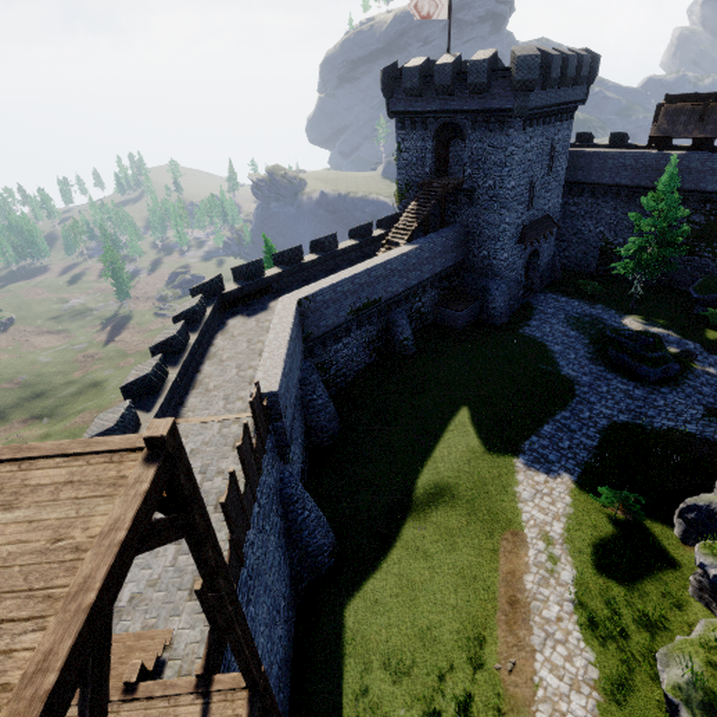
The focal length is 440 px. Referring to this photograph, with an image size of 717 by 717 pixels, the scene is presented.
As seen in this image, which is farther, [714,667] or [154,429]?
[714,667]

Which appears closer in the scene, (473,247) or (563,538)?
(563,538)

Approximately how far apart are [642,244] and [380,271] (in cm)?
1918

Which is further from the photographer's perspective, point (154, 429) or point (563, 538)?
point (563, 538)

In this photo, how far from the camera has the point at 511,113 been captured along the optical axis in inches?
1064

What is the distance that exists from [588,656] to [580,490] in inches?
275

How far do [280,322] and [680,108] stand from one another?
35.6m

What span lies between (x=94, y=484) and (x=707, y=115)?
144 feet

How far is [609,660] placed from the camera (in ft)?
44.1

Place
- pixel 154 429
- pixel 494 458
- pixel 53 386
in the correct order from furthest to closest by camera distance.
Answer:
pixel 53 386 > pixel 494 458 > pixel 154 429

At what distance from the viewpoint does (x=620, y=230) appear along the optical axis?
38.4 meters

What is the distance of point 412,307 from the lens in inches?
1240

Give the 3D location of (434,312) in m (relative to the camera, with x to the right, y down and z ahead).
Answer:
(5.86, -3.50, 33.66)

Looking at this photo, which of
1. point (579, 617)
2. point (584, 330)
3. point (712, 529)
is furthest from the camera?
point (584, 330)

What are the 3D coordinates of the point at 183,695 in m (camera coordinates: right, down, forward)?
(-3.17, 6.13, 8.20)

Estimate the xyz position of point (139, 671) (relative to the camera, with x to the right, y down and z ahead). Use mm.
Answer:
(-4091, 5867, 8473)

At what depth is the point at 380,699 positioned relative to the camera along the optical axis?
14.6 m

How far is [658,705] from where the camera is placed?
1239 centimetres

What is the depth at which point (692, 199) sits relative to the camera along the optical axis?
111ft

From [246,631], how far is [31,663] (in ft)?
15.8

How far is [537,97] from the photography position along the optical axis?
27211 mm

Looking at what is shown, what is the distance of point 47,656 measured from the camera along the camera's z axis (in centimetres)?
328

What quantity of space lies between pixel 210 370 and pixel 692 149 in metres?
38.4
